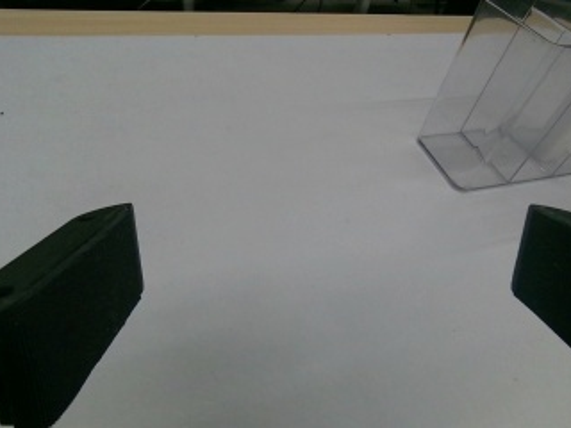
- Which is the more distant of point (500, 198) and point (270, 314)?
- point (500, 198)
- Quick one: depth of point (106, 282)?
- 7.6 centimetres
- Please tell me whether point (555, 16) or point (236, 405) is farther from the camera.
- point (555, 16)
